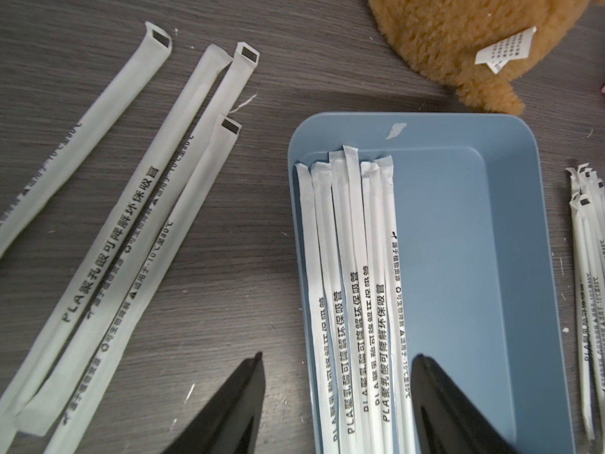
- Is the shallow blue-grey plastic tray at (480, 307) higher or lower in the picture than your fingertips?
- Higher.
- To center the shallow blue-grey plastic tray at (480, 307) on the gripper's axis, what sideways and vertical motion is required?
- 0.122m right / 0.064m down.
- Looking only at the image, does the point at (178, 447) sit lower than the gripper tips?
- Yes.
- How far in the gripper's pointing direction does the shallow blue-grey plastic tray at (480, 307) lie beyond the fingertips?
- 0.102m forward.
